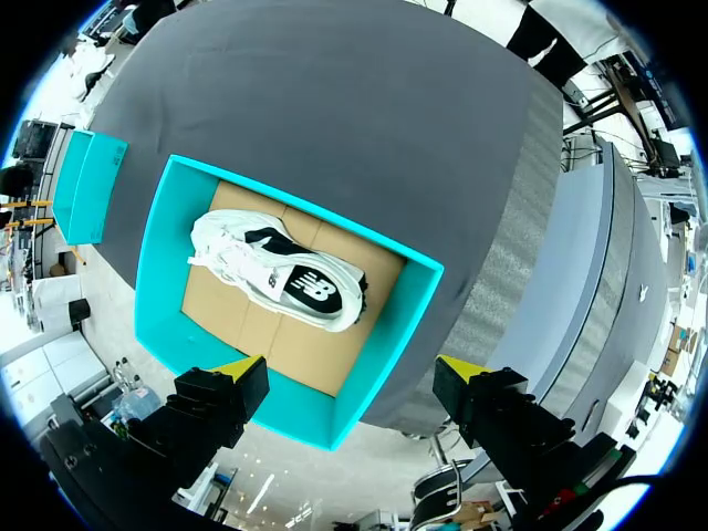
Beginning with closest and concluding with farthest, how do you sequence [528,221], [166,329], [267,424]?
[267,424] < [166,329] < [528,221]

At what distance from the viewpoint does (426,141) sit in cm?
33.8

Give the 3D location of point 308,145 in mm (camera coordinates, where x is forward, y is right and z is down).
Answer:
(343, -73, -208)

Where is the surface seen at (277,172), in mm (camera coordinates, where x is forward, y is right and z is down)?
(349, -125, -164)

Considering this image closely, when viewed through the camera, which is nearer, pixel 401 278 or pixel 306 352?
pixel 401 278

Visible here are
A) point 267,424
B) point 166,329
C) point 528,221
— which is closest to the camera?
point 267,424

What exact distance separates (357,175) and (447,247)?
186mm

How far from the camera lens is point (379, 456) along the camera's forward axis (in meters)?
1.32

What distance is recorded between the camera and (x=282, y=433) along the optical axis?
26.3 cm

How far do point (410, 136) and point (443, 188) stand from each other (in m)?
0.10

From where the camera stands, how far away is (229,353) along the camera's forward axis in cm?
36.6

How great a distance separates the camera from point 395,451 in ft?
4.29

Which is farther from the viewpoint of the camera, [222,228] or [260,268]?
[222,228]

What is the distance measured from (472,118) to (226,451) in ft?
8.39

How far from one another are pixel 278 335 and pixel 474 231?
0.38m

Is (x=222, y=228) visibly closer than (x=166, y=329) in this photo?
Yes

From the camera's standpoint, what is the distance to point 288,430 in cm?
26.9

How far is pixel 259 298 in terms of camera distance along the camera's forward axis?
0.897 ft

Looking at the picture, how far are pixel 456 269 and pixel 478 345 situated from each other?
0.16 metres

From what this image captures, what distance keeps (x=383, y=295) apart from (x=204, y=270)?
12.85 inches

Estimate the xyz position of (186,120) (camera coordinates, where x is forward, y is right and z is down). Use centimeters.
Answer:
(33.2, -36.3, -33.0)

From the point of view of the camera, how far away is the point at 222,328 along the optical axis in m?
0.38

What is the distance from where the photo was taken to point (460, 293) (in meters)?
0.37
